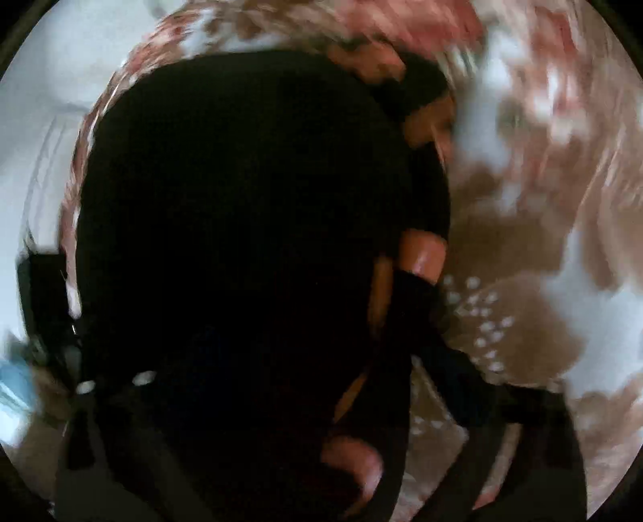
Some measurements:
i need the depth for point (x=533, y=249)
Round it.
~9 centimetres

